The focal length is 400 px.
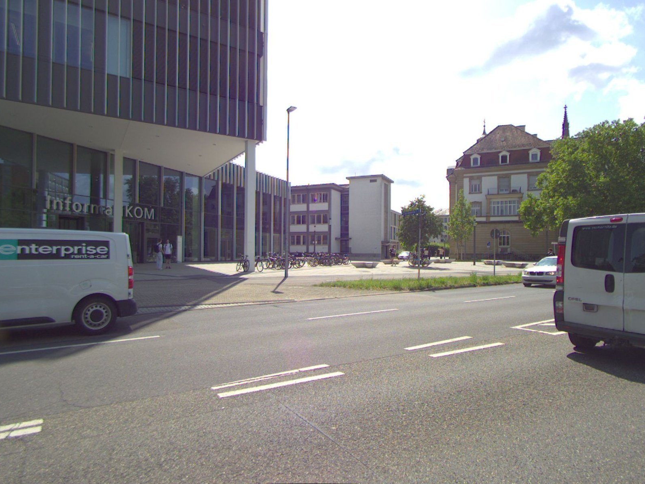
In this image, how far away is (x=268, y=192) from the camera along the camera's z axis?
4892 centimetres

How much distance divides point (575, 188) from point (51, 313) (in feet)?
169

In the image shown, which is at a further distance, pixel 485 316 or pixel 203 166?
pixel 203 166

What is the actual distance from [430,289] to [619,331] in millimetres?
10540

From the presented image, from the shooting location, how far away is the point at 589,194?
46097 mm

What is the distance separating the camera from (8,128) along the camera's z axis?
2348cm

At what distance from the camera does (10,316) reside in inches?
253

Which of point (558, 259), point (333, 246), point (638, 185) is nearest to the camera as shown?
point (558, 259)

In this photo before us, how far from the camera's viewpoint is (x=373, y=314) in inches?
342

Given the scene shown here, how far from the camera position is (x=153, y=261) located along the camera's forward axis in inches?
306

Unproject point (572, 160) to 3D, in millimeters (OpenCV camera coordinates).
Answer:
(27947, -8705, 45110)

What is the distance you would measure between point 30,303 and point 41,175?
35.2 m

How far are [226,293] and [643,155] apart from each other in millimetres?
50367

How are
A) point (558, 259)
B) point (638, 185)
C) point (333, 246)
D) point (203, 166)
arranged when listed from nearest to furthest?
point (558, 259) → point (203, 166) → point (638, 185) → point (333, 246)

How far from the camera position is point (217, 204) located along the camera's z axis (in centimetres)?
3973

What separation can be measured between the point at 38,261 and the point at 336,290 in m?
9.68

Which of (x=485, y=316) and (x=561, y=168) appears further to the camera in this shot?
(x=561, y=168)

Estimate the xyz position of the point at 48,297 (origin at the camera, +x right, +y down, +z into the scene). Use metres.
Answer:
(-4.70, 0.91, 6.71)

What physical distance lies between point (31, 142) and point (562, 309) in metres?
28.6

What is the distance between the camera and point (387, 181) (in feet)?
223

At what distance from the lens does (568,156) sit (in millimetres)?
45350

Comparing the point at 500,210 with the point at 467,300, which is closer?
the point at 467,300

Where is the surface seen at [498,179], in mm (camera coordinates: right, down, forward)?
(29278, -9991, 67009)
